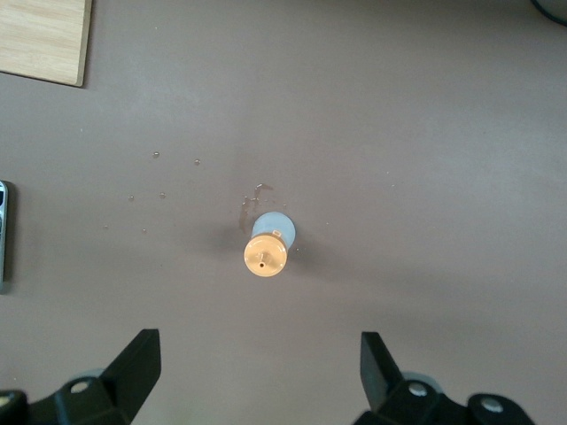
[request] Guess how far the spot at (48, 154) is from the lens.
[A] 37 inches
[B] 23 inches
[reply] B
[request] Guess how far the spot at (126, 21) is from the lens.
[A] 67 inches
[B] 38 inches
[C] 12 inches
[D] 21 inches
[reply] D
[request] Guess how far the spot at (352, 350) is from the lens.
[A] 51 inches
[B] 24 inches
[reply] B
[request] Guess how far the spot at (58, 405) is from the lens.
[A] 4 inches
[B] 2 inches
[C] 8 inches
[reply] A
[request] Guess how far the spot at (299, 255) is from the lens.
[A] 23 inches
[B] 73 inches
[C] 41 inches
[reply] A
